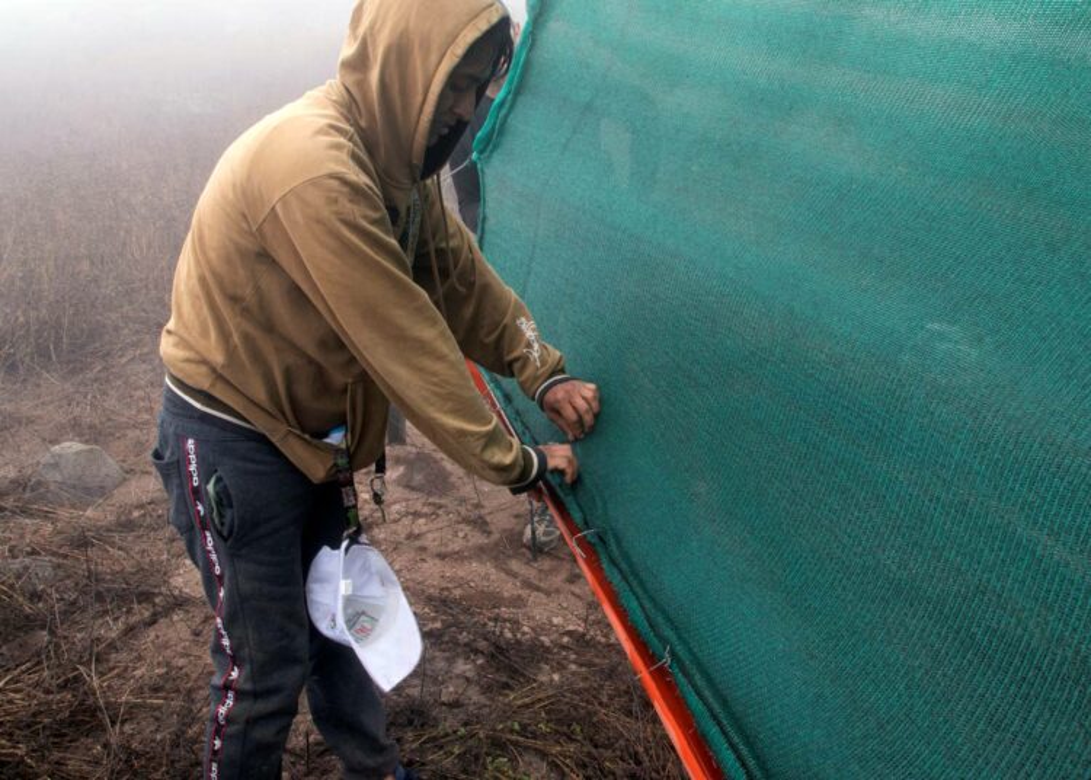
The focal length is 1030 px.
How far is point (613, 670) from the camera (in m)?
2.586
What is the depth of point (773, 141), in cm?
177.5
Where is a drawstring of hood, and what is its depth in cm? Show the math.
Pixel: (447, 245)
Edge pixels: (437, 173), (445, 319)
Span in pixels = √((445 − 437)² + (319 − 173)²) = 146 px
Actual span ≈ 29.1 cm
Depth = focal length × actual span / span in pixels = 1030 × 29.1 / 146 = 205.3 cm
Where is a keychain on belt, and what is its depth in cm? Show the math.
Pixel: (351, 482)
Edge pixels: (339, 425), (361, 530)
Span in pixels = √((361 − 339)² + (530 − 425)²) = 107 px
Actual span ≈ 19.6 cm
Depth = focal length × actual span / span in pixels = 1030 × 19.6 / 107 = 188.7 cm
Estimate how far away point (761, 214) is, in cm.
174.1
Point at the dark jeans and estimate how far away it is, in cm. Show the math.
Pixel: (265, 598)
Edge pixels: (172, 392), (346, 776)
Span in pixels = √((346 − 172)² + (776 − 392)²) = 422 px
Actual span ≈ 75.1 cm
Depth = focal length × actual span / span in pixels = 1030 × 75.1 / 422 = 183.3 cm
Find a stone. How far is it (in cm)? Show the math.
Pixel: (76, 475)
Edge pixels: (31, 482), (124, 472)
Span in pixels = √((124 − 31)² + (482 − 472)²) = 94 px
Actual span ≈ 31.7 cm
Depth = focal length × actual span / span in pixels = 1030 × 31.7 / 94 = 347.4 cm
